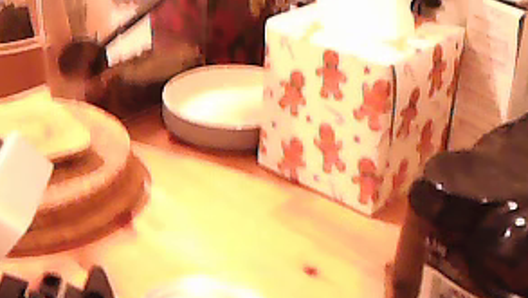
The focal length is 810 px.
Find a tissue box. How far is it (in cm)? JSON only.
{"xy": [355, 118], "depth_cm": 56.7}
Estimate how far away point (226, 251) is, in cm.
55.8
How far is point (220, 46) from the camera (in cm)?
78.7
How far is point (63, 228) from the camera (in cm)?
56.4
